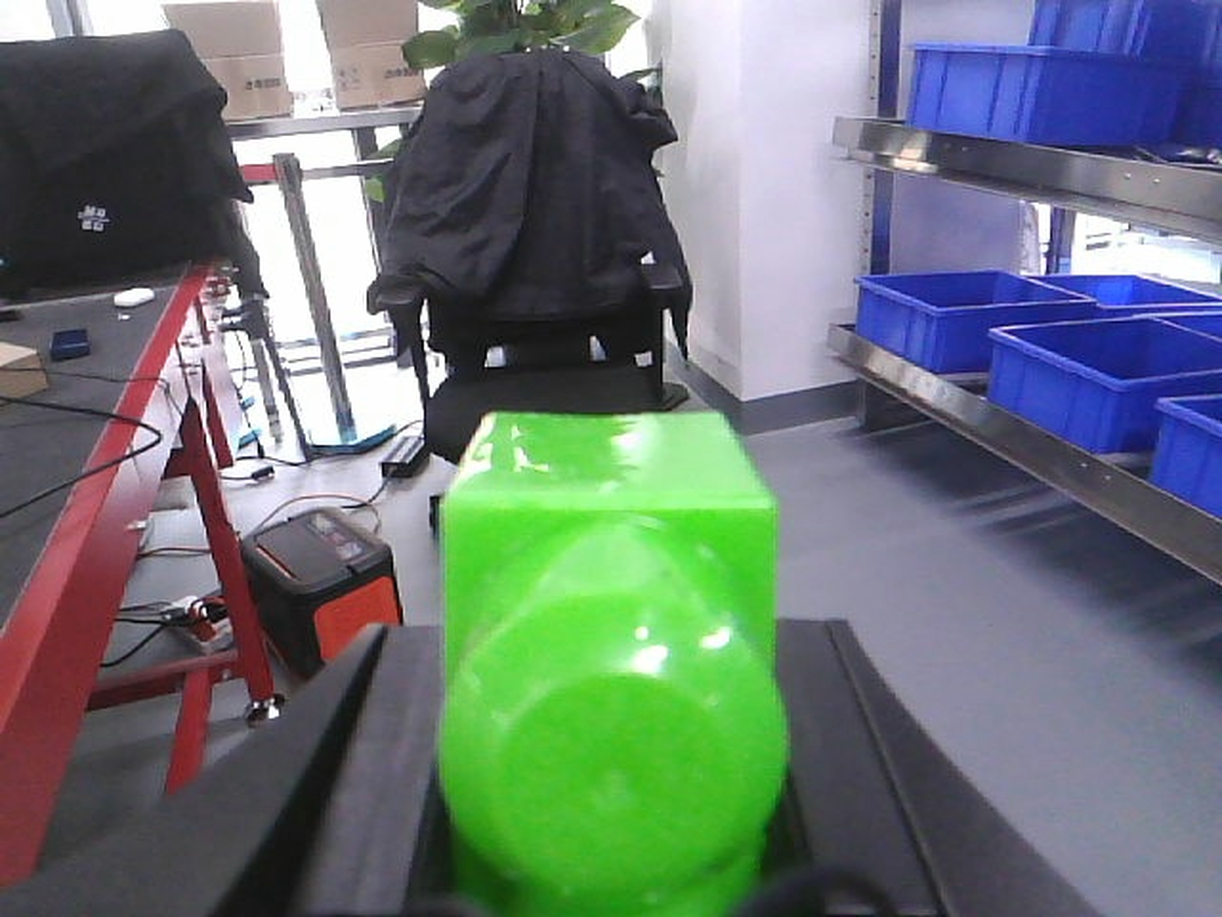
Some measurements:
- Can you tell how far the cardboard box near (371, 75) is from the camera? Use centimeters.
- The distance from the camera to the cardboard box near (371, 75) is 269.1cm.
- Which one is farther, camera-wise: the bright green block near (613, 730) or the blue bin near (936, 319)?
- Measured from the camera, the farther of the bright green block near (613, 730) and the blue bin near (936, 319) is the blue bin.
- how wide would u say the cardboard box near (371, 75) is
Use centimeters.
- The real width of the cardboard box near (371, 75) is roughly 22.3cm.
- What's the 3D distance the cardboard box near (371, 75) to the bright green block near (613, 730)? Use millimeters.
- The distance of the cardboard box near (371, 75) from the bright green block near (613, 730) is about 2863mm.
